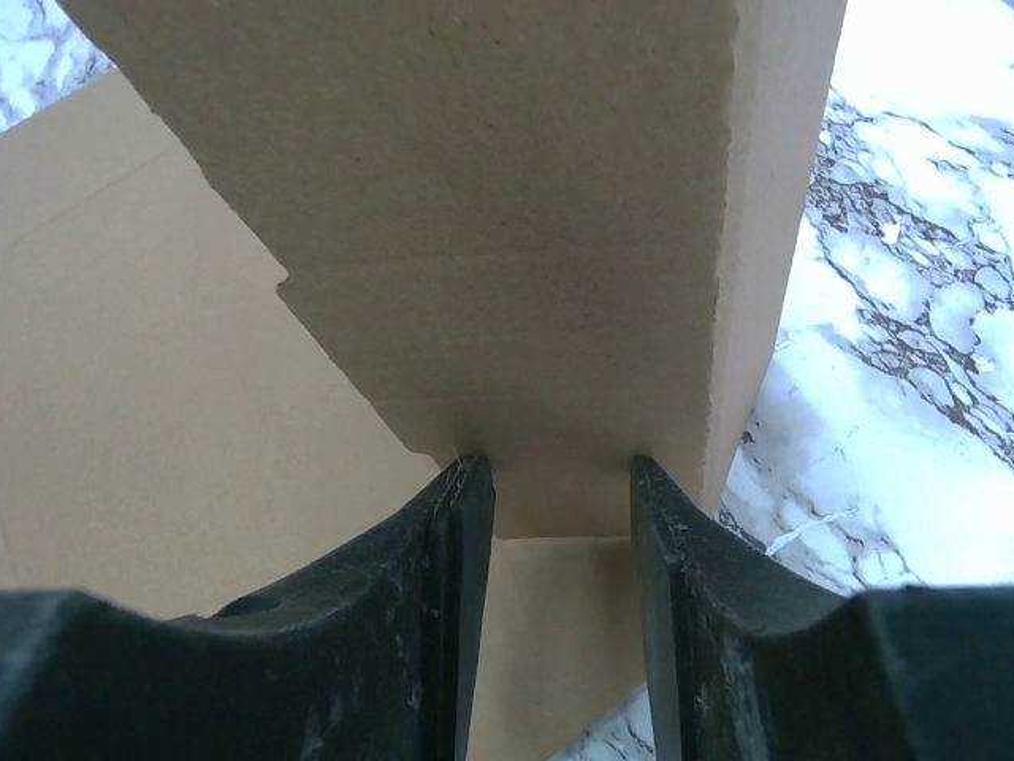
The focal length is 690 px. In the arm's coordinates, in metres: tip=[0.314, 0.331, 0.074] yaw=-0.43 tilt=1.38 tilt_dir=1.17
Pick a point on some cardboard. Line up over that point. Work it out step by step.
Cardboard: at (510, 170)
Spot straight below the gripper: (558, 472)
Gap right in the picture ≈ 0.009 m (measured parallel to the ground, though from here the point appears left of the landing spot)
Gap up in the picture ≈ 0.002 m
Picture right, in the arm's axes = (cos(yaw), sin(yaw)) = (cos(-0.43), sin(-0.43)) = (0.909, -0.417)
Picture up, in the arm's axes = (-sin(yaw), cos(yaw)) = (0.417, 0.909)
Move = gap right * picture right + gap up * picture up = 0.009 * (0.909, -0.417) + 0.002 * (0.417, 0.909) = (0.009, -0.002) m
Goal = tip + move = (0.314, 0.331) + (0.009, -0.002) = (0.323, 0.329) m
Length of the move = sqrt(0.009^2 + (-0.002)^2) = 0.009 m
Lined up already (within 0.02 m)? 0.009 < 0.02, so yes
